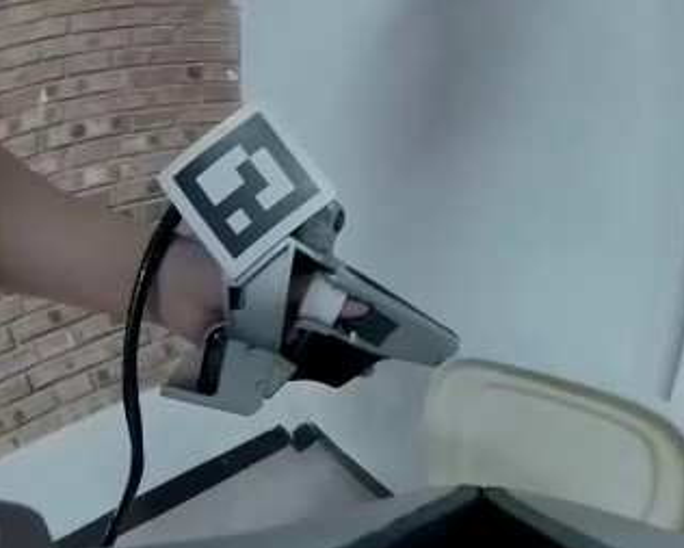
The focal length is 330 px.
The range from the camera to the point at <527, 304> is 0.286 metres.
The distance between the lens and the point at <423, 167> is 0.379 metres.
Ranking the point at <293, 170> and the point at <347, 172> by depth, the farther comes out as the point at <347, 172>.
The point at <527, 148> appears at a camera distance of 0.256 metres.
